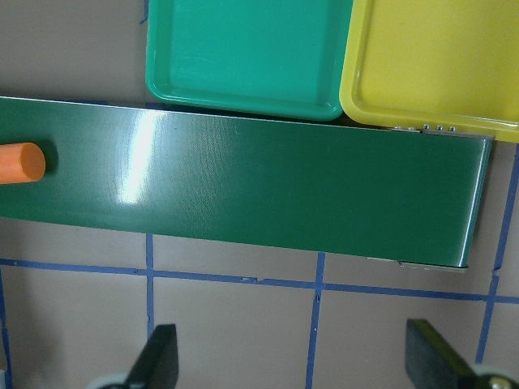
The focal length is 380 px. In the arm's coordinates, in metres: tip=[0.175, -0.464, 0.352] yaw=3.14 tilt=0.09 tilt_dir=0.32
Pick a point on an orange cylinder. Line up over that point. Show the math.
Orange cylinder: at (22, 160)
Where the gripper would land: (291, 209)
Error right in the image ≈ -0.300 m
Error up in the image ≈ 0.067 m
Image right, in the arm's axes = (cos(yaw), sin(yaw)) = (cos(3.14), sin(3.14)) = (-1.000, 0.002)
Image up, in the arm's axes = (-sin(yaw), cos(yaw)) = (-0.002, -1.000)
Move = error right × image right + error up × image up = -0.300 × (-1.000, 0.002) + 0.067 × (-0.002, -1.000) = (0.300, -0.068) m
Goal = tip + move = (0.175, -0.464) + (0.300, -0.068) = (0.475, -0.532) m
Length of the move = √(0.300² + (-0.068)²) = 0.308 m
Lined up already (within 0.02 m)? 0.308 ≥ 0.02, so no
